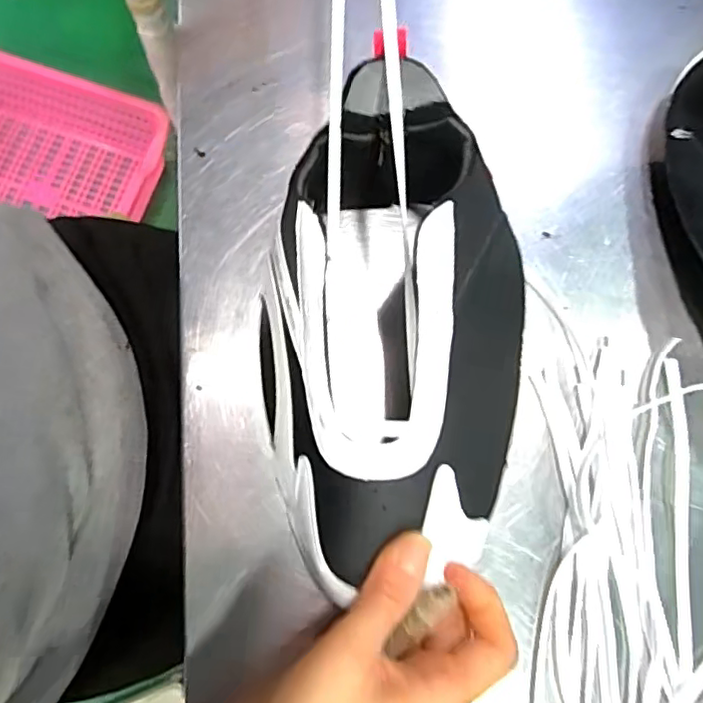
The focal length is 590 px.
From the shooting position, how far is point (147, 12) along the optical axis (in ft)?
2.400

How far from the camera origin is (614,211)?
37.4 centimetres

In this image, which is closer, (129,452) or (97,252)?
(129,452)

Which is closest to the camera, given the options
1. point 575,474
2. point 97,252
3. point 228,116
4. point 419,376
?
point 419,376

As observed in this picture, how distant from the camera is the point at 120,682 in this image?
465mm

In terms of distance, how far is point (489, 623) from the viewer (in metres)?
0.270

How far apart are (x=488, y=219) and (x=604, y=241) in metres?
0.092

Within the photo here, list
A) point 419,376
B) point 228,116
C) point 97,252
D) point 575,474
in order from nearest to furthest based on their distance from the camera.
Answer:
point 419,376 < point 575,474 < point 228,116 < point 97,252

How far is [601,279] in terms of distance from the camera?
0.362 meters

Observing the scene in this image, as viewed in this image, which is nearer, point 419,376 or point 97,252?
point 419,376

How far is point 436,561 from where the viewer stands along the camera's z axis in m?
0.279

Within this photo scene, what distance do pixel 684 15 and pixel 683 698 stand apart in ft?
1.367

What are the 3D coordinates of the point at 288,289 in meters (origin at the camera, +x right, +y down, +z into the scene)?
(-0.032, -0.031, 0.293)

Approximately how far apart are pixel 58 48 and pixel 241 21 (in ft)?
4.184

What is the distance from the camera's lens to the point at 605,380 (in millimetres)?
346

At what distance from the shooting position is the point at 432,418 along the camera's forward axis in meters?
0.276

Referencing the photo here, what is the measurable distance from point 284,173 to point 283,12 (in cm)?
11.5

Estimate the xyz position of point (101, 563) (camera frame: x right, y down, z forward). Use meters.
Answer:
(-0.155, 0.130, 0.368)

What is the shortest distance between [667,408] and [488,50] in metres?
0.257

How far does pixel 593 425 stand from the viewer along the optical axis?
0.340 metres

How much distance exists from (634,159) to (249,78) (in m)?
0.255

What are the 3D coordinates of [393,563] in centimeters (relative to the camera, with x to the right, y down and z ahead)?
(1.7, 9.0, 25.9)

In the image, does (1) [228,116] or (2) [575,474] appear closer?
(2) [575,474]
